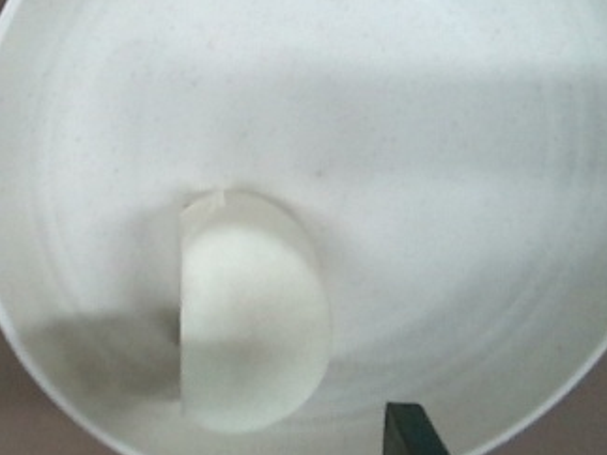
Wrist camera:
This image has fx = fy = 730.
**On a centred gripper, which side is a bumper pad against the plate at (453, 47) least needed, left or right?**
left

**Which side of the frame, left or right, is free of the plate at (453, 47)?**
left

